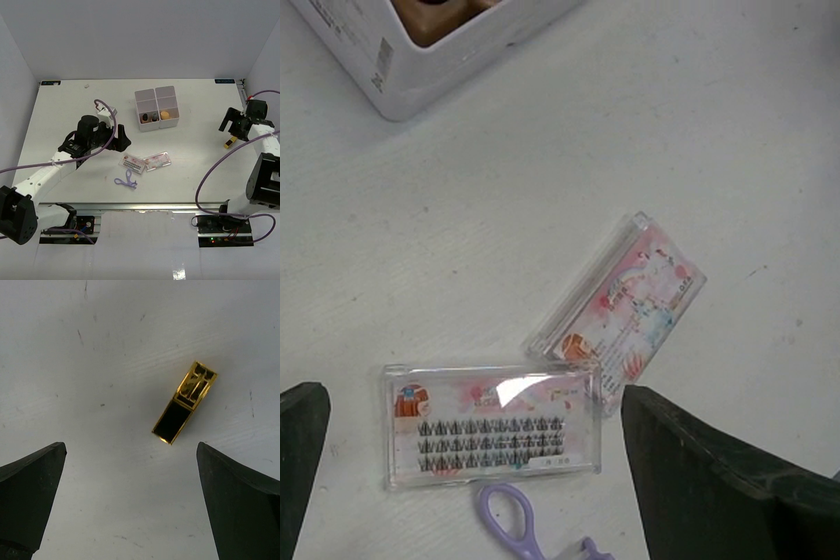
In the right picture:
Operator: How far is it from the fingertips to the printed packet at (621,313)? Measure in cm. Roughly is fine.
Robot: 19 cm
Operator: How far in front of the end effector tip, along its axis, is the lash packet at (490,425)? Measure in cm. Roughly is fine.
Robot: 7 cm
